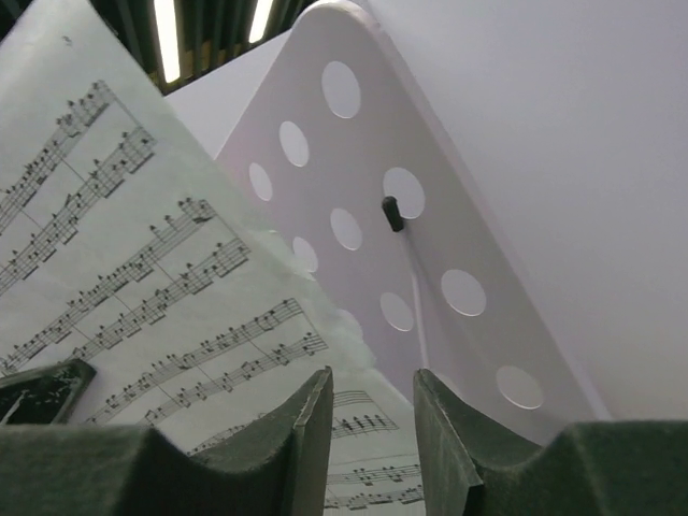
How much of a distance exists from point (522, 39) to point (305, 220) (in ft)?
1.709

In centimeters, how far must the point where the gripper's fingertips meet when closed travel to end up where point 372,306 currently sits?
7.4

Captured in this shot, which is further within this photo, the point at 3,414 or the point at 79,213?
the point at 3,414

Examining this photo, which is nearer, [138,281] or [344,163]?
[344,163]

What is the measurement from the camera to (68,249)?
21.4 centimetres

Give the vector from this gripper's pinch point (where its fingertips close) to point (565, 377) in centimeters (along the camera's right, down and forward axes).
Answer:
(6.5, 0.2, 0.5)

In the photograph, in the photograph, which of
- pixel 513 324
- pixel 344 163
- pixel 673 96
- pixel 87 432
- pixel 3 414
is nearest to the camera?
pixel 87 432

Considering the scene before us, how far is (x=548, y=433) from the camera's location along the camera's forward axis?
17.0 centimetres

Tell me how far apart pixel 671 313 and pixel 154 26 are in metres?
2.946

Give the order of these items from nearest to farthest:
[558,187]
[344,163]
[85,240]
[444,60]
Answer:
[344,163], [85,240], [558,187], [444,60]

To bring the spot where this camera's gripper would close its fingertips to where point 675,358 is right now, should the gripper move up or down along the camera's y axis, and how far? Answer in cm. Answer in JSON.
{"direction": "down", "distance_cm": 10.5}

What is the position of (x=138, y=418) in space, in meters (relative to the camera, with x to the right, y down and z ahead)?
(-0.113, 0.089, 0.264)

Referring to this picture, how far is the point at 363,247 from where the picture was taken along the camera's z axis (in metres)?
0.199

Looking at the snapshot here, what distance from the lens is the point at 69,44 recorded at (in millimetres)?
162

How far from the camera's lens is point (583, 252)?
682 millimetres

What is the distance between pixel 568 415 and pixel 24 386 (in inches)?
10.58

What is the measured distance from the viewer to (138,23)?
2603 millimetres

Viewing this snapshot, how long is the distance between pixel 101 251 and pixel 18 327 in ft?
0.277

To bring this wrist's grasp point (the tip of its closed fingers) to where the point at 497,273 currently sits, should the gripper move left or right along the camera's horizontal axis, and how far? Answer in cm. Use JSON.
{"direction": "right", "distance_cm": 4.1}

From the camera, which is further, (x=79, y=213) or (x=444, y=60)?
(x=444, y=60)

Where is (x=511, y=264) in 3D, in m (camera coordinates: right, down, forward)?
(0.053, 0.002, 0.145)

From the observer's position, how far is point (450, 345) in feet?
0.613

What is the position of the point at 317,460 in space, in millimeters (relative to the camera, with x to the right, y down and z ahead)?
(-6, 45, 105)

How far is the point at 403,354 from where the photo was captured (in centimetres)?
21.9

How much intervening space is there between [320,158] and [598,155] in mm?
522

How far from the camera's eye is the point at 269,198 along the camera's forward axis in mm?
243

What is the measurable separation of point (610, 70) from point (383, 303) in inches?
18.73
